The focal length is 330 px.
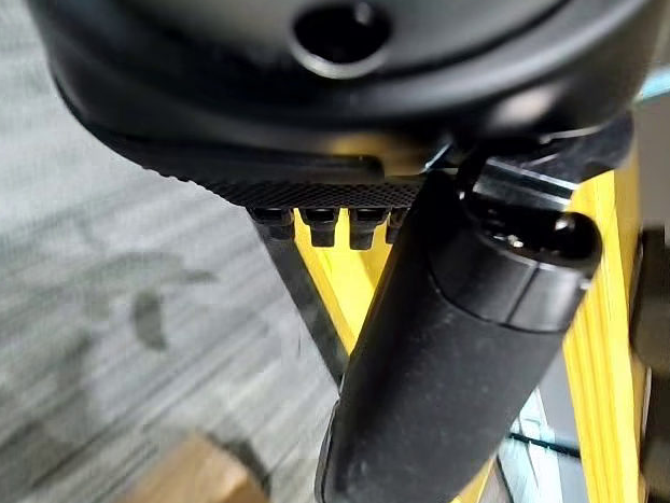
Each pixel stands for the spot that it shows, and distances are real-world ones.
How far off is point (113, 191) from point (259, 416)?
0.49 meters

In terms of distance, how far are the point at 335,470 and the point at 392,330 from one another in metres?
0.04

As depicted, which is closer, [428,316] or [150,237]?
[428,316]

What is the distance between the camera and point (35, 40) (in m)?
0.48

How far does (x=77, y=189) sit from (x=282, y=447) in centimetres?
62.2

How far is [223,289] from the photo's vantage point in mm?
635

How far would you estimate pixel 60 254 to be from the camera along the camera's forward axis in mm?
483

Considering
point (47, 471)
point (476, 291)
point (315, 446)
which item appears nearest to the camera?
point (476, 291)

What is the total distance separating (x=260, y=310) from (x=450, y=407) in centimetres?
65.7

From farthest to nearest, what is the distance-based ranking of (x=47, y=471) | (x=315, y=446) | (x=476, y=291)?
1. (x=315, y=446)
2. (x=47, y=471)
3. (x=476, y=291)

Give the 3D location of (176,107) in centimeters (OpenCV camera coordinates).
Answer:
(-2.4, -2.1, 5.1)

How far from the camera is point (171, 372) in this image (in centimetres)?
56.8

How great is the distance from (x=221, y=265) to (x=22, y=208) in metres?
0.28

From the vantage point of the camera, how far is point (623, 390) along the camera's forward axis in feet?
1.24

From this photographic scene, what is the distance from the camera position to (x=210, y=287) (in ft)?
2.03

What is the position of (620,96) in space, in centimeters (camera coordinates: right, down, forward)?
(4.2, -2.2, 4.6)

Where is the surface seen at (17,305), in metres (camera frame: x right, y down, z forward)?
(-0.424, 0.073, 0.449)

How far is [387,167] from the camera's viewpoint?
6.1cm

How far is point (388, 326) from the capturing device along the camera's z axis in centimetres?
6.3

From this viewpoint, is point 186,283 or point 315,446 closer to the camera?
point 186,283

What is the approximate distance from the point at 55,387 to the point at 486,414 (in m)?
0.61

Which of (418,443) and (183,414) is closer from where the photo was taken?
(418,443)

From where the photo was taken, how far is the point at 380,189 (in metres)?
0.08
